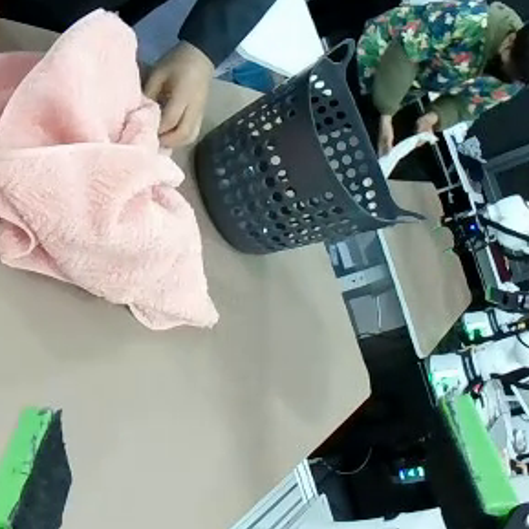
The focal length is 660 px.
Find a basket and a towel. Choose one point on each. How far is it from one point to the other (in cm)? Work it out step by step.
Basket: pixel (286, 172), depth ~ 80.8 cm
Towel: pixel (59, 127), depth ~ 55.7 cm
Difference in the image plane ~ 21.1 cm
Depth difference = 80.8 - 55.7 = 25.1 cm
Straight-line distance = sqrt(difference in the image plane**2 + depth difference**2) = sqrt(21.1**2 + 25.1**2) = 32.8 cm
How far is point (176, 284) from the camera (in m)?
0.659
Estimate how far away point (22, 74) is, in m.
0.632
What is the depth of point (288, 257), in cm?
106.8
